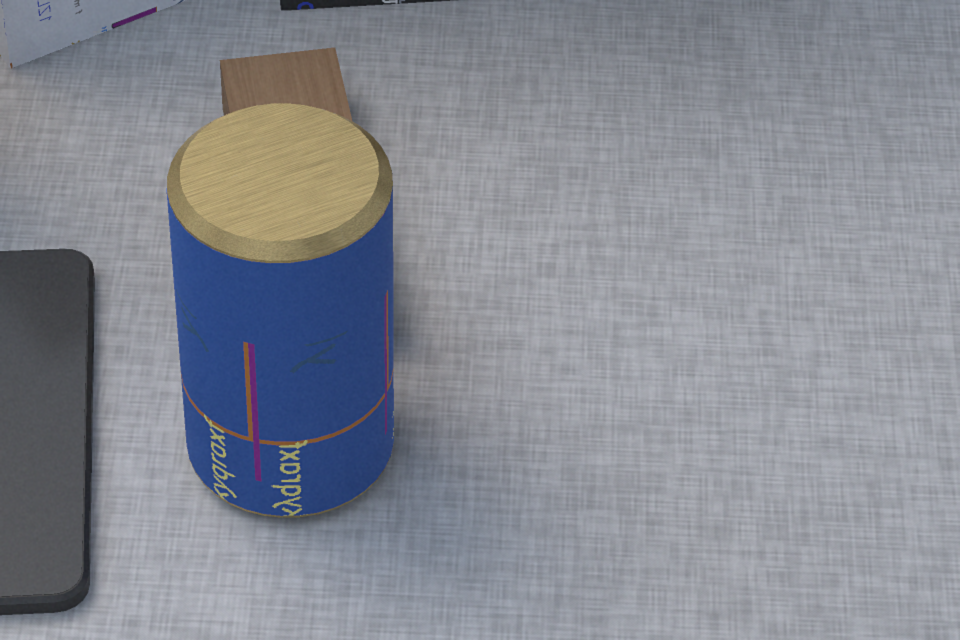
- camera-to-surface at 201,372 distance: 92.1 cm
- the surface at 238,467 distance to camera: 94.1 cm
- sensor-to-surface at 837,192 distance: 106.5 cm
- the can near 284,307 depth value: 88.5 cm
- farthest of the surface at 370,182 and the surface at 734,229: the surface at 734,229
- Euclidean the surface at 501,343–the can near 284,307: 14.3 cm
